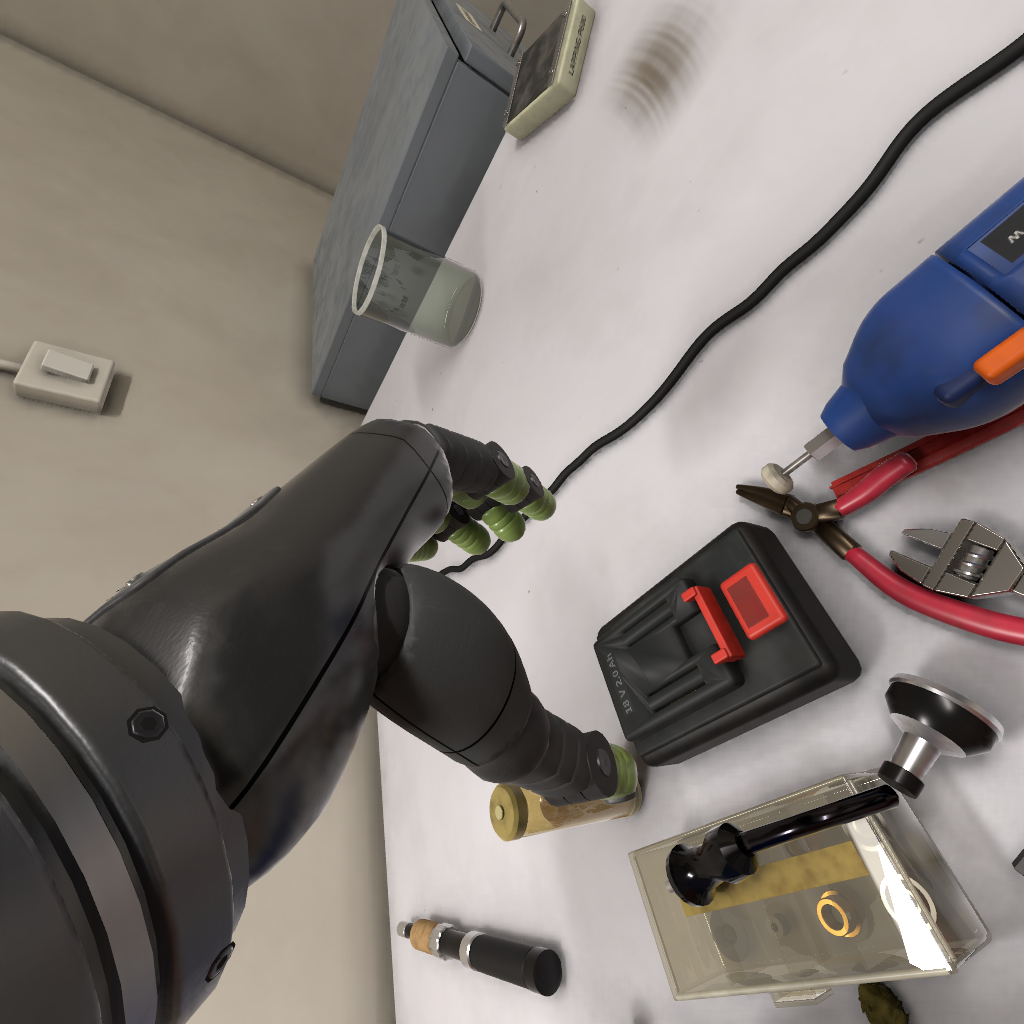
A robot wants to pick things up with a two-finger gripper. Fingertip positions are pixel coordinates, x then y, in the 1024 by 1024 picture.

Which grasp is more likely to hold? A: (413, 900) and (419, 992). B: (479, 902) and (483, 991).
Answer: B

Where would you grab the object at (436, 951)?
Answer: [[478, 908], [483, 984]]

